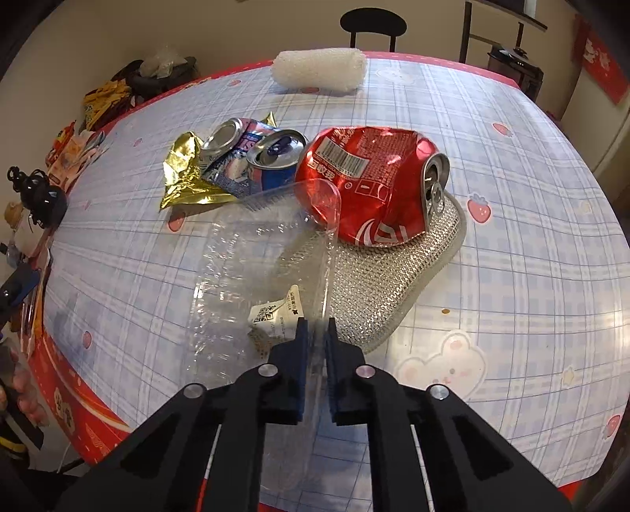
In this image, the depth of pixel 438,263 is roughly 15 cm.
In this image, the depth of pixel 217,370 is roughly 16 cm.
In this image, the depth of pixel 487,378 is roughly 12 cm.
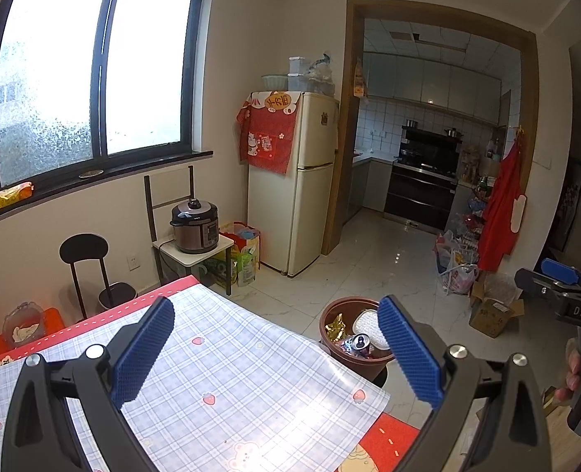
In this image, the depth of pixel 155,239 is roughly 148 cm.
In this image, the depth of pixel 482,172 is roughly 257 cm.
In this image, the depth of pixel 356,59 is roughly 165 cm.
